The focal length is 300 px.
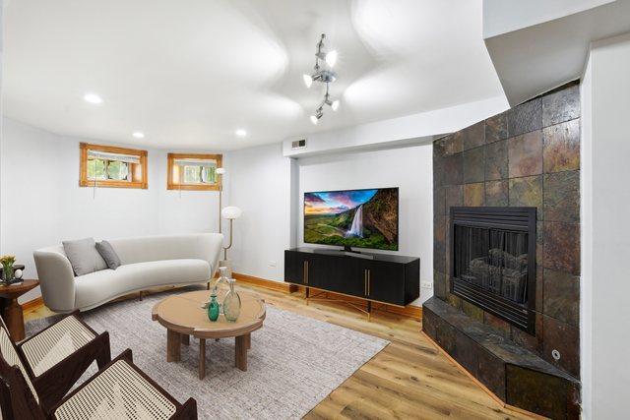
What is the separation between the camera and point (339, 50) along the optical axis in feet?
6.79

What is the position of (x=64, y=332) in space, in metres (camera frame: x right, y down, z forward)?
(-1.57, 0.77, 1.91)

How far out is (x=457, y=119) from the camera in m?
3.13

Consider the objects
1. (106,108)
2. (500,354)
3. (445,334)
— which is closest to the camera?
(500,354)

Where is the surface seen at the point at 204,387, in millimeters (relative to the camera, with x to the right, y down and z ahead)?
(-797, 1276, 2191)

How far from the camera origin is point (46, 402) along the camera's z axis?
1478 mm

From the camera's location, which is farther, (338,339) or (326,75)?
(338,339)

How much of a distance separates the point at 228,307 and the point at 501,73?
8.18 ft

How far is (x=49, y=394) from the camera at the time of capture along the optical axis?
1494 mm

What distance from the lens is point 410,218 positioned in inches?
146

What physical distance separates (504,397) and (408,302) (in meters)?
1.33

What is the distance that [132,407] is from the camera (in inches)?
53.6

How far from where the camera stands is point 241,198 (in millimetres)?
5426

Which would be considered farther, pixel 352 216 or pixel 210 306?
pixel 352 216

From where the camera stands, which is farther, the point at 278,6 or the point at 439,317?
the point at 439,317

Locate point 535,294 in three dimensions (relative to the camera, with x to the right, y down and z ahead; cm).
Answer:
(153, 59, 212)

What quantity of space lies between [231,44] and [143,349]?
104 inches

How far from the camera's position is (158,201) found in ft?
17.9

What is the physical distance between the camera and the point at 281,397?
209 centimetres

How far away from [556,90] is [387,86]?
3.92 feet

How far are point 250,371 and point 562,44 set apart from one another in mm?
2877

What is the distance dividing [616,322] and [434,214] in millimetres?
1857

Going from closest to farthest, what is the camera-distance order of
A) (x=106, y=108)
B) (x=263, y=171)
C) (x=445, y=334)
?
(x=445, y=334) → (x=106, y=108) → (x=263, y=171)
